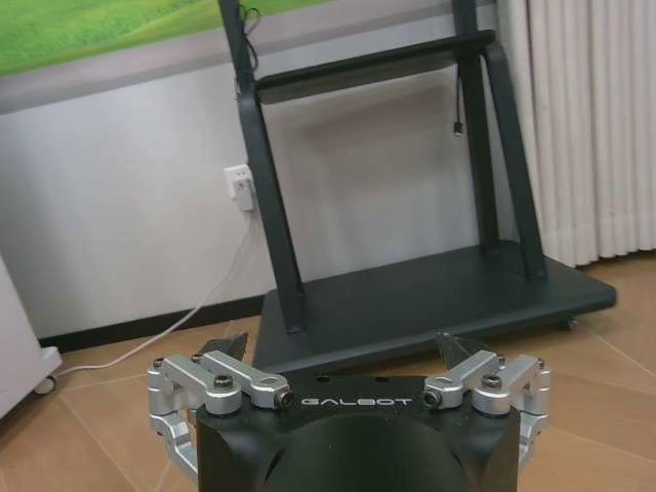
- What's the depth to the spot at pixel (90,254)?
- Around 1.140m
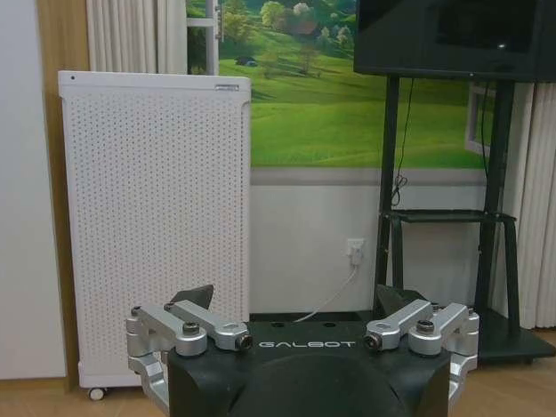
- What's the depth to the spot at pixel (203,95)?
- Around 1.042m
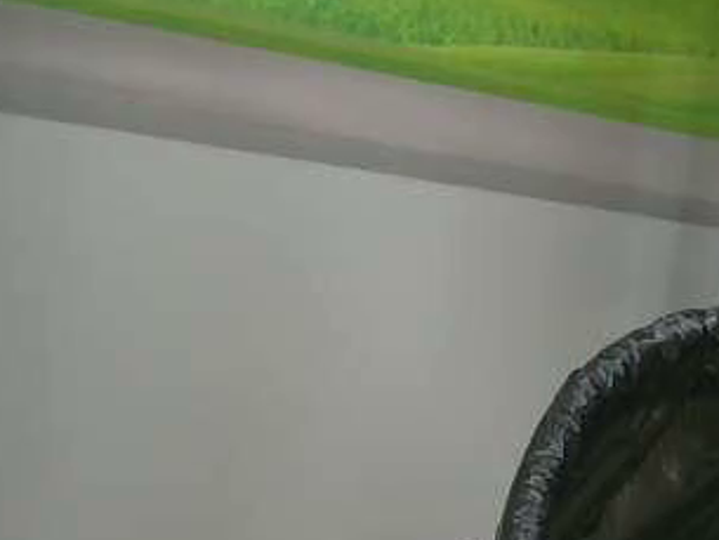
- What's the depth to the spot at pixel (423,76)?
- Around 0.839m
